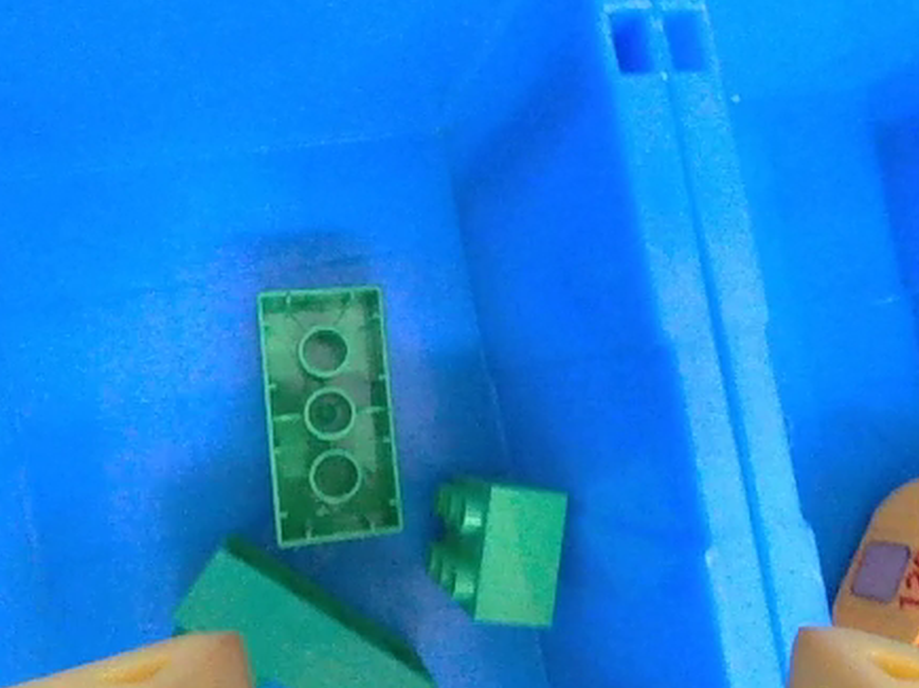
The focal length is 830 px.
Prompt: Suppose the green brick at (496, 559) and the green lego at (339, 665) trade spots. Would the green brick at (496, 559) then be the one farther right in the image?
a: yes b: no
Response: b: no

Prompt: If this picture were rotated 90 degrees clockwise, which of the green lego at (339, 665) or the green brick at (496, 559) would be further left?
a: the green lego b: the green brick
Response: a: the green lego

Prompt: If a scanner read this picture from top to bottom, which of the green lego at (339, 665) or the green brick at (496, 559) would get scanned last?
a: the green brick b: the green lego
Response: b: the green lego

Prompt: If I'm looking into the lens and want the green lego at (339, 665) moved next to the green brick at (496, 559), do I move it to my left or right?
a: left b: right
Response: a: left

